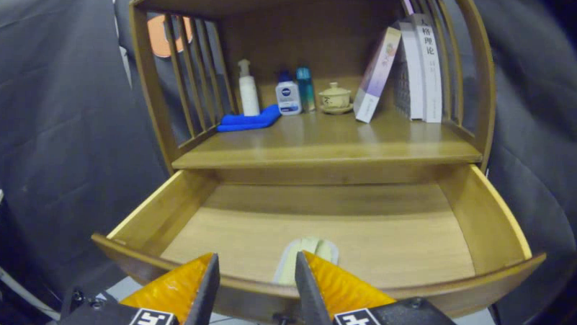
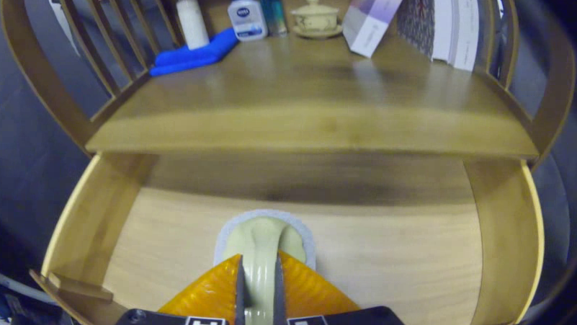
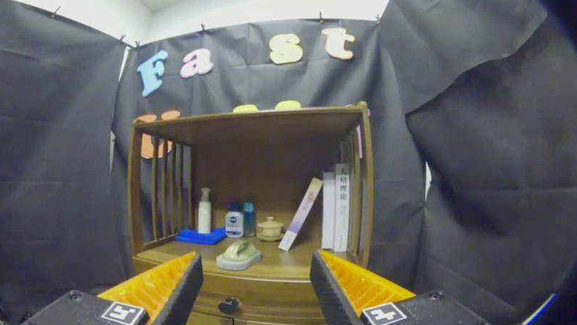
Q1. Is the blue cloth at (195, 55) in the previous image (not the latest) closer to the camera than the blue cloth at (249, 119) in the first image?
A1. Yes

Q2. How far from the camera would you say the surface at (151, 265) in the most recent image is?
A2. About 44.4 cm

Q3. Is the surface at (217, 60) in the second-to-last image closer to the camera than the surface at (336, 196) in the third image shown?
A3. Yes

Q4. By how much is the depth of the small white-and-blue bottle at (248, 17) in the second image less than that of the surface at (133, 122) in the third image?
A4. 18.1 cm

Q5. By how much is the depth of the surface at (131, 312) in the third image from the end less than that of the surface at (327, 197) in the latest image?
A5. 56.7 cm

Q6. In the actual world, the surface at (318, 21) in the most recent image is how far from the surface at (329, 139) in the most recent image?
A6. About 119.0 cm

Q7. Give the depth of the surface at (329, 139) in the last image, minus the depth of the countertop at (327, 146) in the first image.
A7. 36.8 cm

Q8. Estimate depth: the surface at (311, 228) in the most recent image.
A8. About 76.8 cm

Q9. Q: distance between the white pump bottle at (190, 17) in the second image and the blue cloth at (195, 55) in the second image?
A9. About 12.4 cm

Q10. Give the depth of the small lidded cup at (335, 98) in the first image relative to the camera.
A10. About 54.3 cm

